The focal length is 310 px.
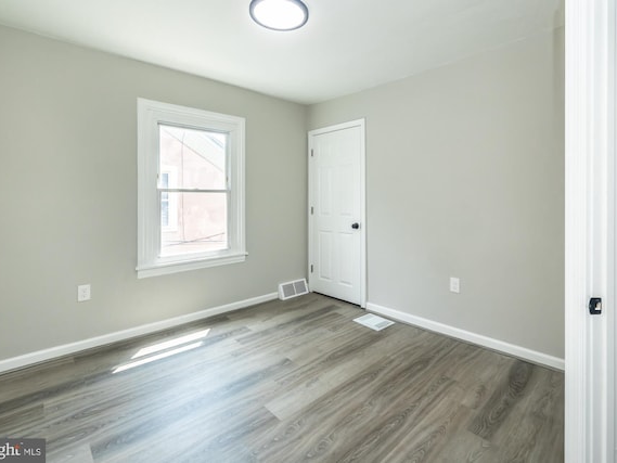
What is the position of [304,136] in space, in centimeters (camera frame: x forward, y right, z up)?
(416, -5, 126)

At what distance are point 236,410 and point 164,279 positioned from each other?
165 cm

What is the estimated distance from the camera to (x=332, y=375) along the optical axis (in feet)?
7.35

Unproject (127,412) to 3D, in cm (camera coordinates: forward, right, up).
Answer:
(190, -107, -107)

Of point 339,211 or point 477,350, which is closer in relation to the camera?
point 477,350

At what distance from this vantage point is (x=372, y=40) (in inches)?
96.2

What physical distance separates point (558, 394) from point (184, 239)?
3290mm

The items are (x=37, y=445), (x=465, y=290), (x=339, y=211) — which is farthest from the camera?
(x=339, y=211)

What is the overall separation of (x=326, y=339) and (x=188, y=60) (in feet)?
9.18

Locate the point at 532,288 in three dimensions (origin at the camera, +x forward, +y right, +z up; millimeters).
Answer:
(2392, 1751, -447)

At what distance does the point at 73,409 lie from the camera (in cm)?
194

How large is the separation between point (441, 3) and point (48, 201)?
316 cm

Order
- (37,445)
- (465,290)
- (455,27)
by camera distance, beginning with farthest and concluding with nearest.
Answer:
(465,290), (455,27), (37,445)

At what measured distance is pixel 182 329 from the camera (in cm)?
309

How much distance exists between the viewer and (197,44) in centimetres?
256

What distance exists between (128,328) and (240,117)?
2.40 meters

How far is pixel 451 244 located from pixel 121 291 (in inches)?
118

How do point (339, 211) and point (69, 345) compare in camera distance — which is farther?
point (339, 211)

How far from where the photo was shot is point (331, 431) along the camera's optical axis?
1.71 m

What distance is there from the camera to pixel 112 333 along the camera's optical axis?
2808 millimetres

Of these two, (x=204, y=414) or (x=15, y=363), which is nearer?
(x=204, y=414)

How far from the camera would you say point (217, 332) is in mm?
3004

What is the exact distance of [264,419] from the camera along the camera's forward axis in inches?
71.4
